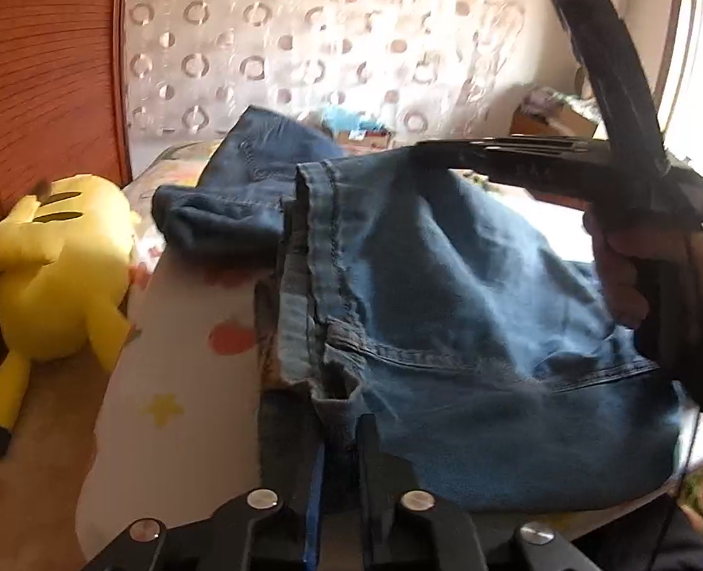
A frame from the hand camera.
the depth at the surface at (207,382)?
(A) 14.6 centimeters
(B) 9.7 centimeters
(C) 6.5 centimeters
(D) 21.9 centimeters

(D)

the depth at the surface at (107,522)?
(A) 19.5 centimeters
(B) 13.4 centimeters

(B)

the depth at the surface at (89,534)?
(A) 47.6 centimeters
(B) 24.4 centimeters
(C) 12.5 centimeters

(C)

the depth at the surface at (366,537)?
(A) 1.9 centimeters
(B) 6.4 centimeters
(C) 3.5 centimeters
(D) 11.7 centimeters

(B)

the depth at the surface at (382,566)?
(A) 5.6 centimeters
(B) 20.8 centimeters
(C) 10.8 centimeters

(A)

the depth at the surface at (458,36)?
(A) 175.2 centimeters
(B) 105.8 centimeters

(A)

